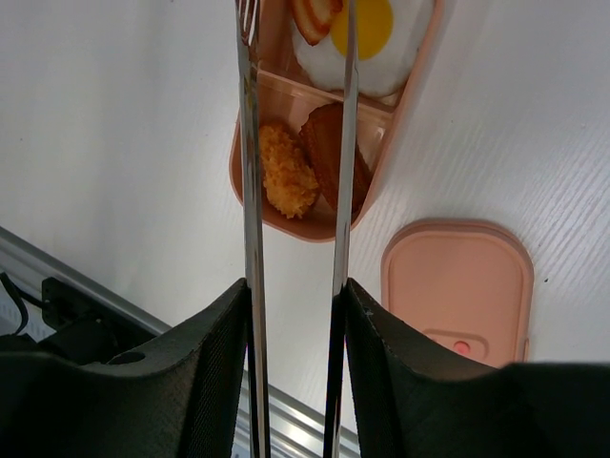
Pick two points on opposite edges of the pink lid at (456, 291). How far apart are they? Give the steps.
Actual size ≈ 10.0 cm
Endpoints: (382, 285), (530, 297)
Size in the image = √((530 - 382)² + (297 - 285)²) = 148 px
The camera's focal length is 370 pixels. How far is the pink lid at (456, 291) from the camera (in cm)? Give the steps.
Distance = focal length × actual size / size in the image = 370 × 10.0 / 148 = 25.0 cm
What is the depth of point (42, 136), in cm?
38.6
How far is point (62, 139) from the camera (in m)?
0.377
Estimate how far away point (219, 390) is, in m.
0.084
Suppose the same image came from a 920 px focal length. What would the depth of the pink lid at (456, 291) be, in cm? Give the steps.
Distance = focal length × actual size / size in the image = 920 × 10.0 / 148 = 62.2 cm
